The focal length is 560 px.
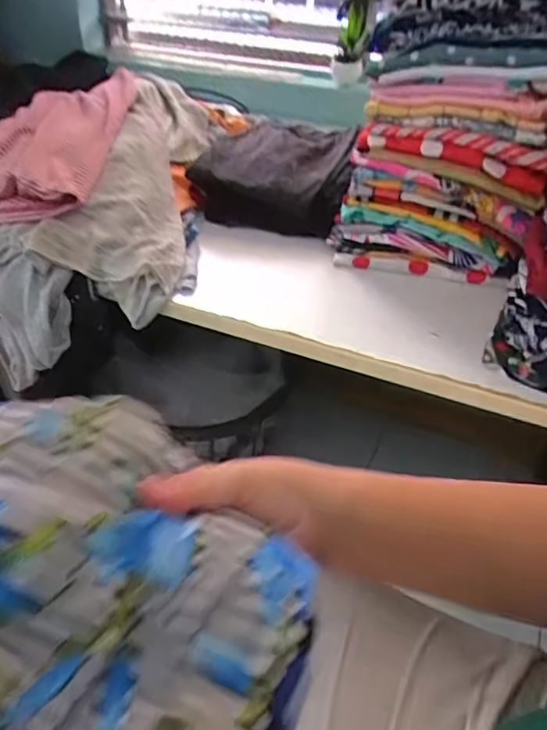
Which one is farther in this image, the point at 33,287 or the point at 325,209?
the point at 325,209

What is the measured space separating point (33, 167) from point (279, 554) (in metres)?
0.529

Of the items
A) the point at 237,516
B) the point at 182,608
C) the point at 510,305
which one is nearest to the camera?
the point at 182,608

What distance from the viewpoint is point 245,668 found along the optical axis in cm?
24.2

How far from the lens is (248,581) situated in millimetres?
261

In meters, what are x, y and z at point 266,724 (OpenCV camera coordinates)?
(-0.003, 0.153, 0.238)

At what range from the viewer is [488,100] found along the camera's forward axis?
1.672 ft

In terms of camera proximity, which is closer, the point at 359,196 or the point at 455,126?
the point at 455,126

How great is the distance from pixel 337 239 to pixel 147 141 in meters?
0.272

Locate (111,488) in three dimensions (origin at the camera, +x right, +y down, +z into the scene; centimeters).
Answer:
(-7.3, 5.6, 25.3)

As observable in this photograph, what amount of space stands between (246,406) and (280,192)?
43.1cm

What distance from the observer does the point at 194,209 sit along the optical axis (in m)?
0.719

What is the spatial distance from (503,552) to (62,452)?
0.269 m

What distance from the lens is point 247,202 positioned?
684mm

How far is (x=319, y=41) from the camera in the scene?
1.022 metres

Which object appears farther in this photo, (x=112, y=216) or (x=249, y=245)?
(x=249, y=245)

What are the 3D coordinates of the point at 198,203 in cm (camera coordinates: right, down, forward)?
(-9.7, -20.7, 71.8)

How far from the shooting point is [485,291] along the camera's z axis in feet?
1.990

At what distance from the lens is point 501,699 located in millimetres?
411

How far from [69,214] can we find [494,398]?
0.462 m

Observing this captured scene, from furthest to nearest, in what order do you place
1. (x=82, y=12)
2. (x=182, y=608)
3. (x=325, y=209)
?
(x=82, y=12) → (x=325, y=209) → (x=182, y=608)

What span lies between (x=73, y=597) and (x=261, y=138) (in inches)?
27.00

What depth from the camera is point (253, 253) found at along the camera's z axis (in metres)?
0.665
